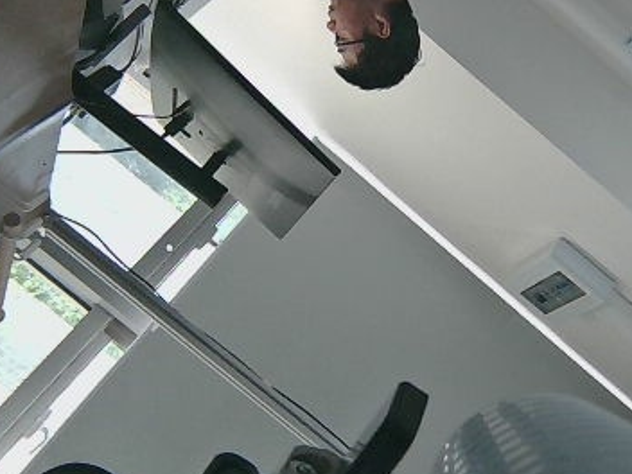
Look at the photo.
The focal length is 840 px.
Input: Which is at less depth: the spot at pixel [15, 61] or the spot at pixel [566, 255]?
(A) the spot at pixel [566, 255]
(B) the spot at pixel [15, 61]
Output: B
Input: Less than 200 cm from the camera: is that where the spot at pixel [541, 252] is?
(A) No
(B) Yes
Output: A
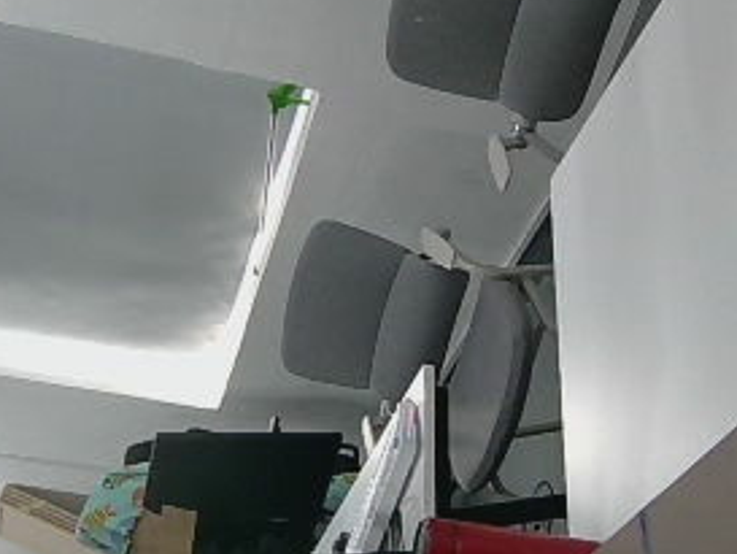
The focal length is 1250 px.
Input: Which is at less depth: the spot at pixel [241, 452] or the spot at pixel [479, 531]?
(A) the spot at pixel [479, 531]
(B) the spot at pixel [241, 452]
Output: A
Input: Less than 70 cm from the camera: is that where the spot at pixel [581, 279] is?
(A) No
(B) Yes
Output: A
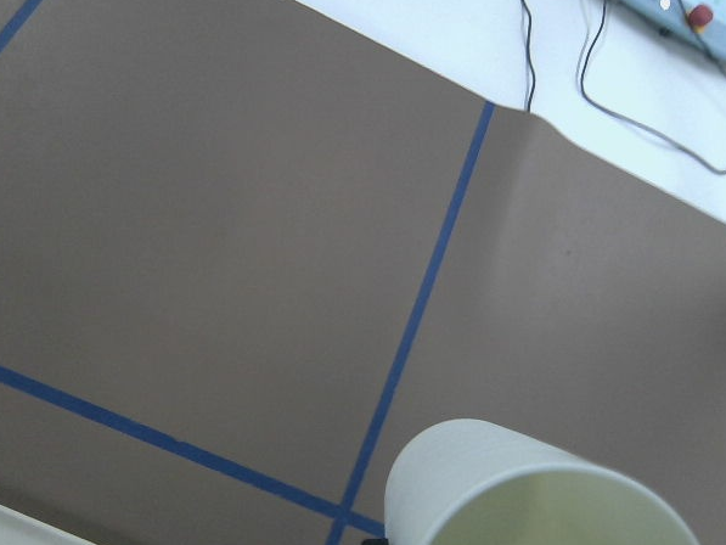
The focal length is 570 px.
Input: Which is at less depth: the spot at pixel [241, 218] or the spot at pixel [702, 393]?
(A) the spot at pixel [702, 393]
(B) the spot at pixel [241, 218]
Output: B
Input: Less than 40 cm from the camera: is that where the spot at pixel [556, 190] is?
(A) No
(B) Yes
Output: A
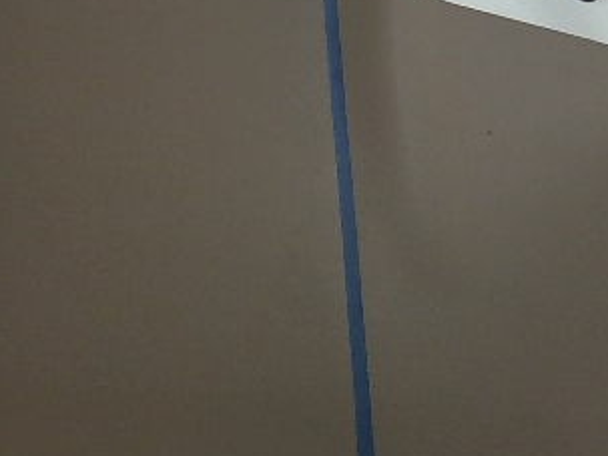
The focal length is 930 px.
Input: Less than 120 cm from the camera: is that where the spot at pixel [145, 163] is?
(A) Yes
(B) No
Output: A
